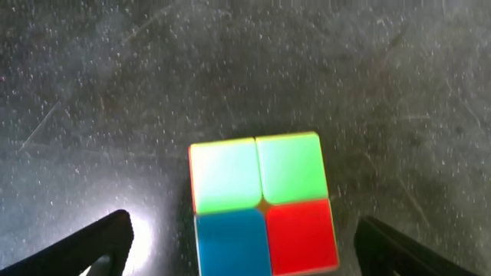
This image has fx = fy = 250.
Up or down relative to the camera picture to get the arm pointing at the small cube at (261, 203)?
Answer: up
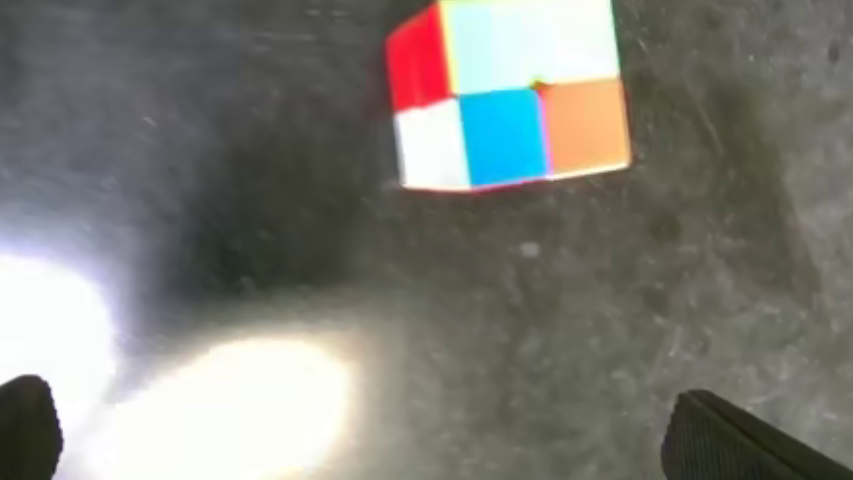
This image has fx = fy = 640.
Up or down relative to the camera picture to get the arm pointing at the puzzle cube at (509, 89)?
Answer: up
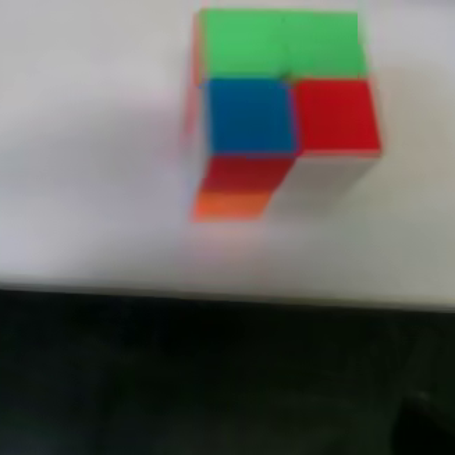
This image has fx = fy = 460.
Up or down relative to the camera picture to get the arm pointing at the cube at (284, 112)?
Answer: up
